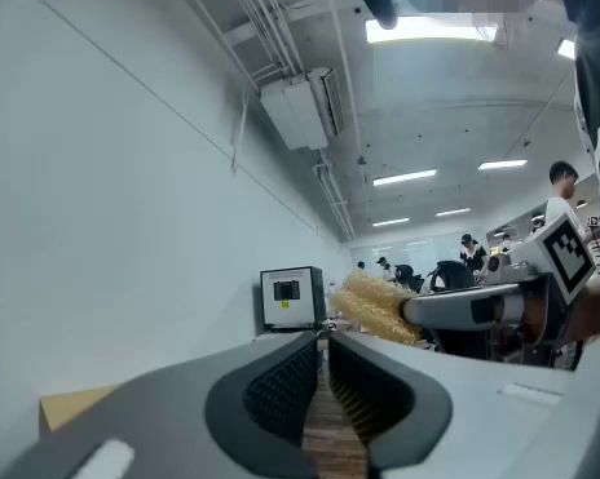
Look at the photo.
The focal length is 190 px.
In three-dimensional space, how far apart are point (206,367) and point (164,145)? roughly 1.23 m
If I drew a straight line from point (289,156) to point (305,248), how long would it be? roughly 1.38 m
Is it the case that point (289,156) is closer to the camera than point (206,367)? no
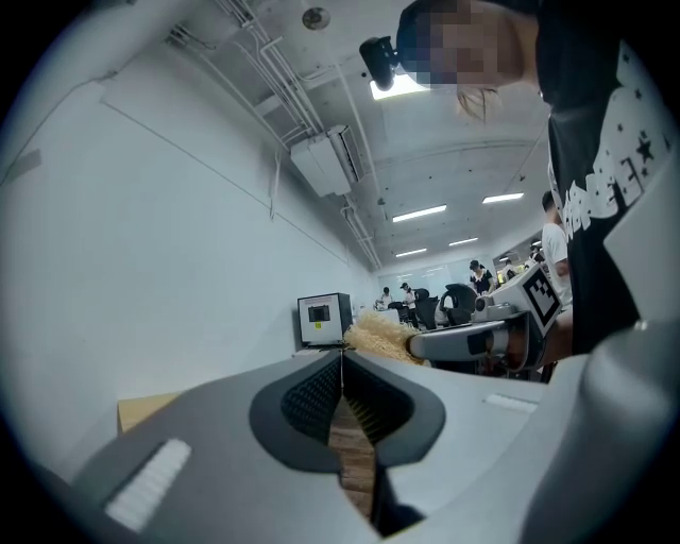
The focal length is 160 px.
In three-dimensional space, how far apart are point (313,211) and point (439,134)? roughly 2.28 m
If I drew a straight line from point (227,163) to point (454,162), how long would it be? roughly 3.49 m
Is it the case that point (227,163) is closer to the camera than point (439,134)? yes
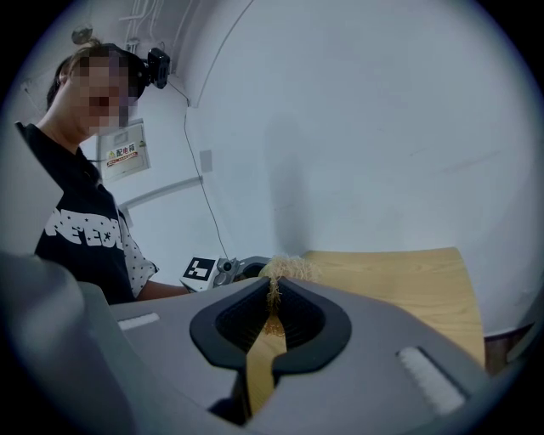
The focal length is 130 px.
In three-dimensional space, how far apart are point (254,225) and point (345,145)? roughly 0.72 m
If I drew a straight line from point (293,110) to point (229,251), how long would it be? roughly 1.20 m
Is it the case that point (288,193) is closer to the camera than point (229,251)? yes
